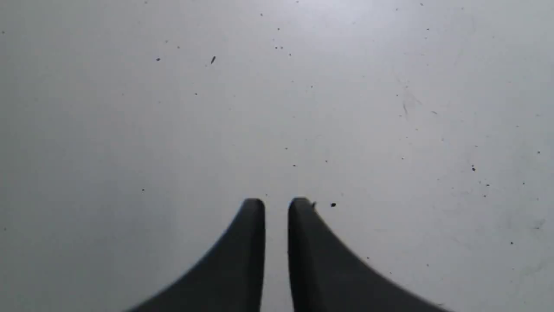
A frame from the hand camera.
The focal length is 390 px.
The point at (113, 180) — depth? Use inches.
I'd estimate 8.1in.
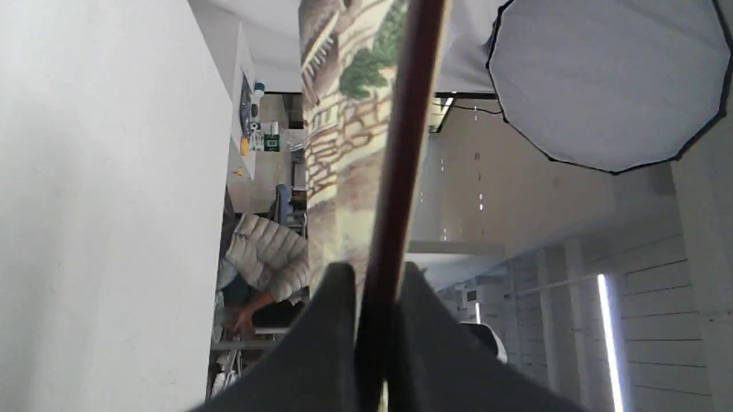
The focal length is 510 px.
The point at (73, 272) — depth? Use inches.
I'd estimate 13.2in.
